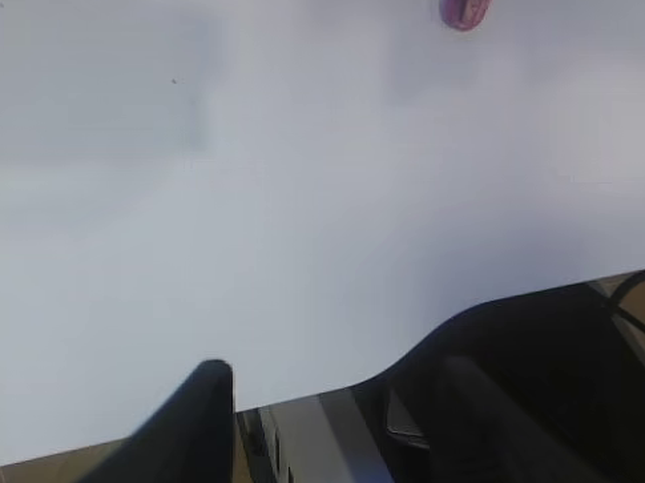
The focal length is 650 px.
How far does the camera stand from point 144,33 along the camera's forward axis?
0.209m

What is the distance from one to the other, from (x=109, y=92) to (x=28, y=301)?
0.257ft

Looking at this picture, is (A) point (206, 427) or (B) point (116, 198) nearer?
(A) point (206, 427)

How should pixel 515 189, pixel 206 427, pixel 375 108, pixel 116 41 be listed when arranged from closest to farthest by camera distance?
pixel 206 427, pixel 116 41, pixel 375 108, pixel 515 189

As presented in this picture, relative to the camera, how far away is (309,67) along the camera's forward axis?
222mm

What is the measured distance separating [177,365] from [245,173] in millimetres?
78

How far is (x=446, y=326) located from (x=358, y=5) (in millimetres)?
129

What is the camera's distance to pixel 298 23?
217 millimetres

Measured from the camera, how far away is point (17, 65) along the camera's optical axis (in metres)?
0.205

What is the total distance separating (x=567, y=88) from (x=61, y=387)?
21.6 cm

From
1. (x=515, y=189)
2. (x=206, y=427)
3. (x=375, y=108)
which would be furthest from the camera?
(x=515, y=189)

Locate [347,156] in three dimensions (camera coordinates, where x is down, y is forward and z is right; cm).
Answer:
(-3.1, 23.5, 0.9)

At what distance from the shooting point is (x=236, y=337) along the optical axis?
24.9 cm

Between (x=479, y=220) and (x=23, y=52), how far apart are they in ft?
0.555

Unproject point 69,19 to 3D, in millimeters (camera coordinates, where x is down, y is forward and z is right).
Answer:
(-69, 203, -78)

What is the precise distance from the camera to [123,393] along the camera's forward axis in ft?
0.810

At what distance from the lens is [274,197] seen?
0.770 feet

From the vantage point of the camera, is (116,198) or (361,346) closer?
(116,198)

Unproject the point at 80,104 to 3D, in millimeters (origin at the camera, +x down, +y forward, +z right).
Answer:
(-44, 212, -78)

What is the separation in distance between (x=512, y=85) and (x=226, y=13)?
0.346 ft

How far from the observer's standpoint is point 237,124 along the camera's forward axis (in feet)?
0.734

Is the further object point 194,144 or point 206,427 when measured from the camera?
point 194,144

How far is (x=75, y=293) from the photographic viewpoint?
0.231 meters
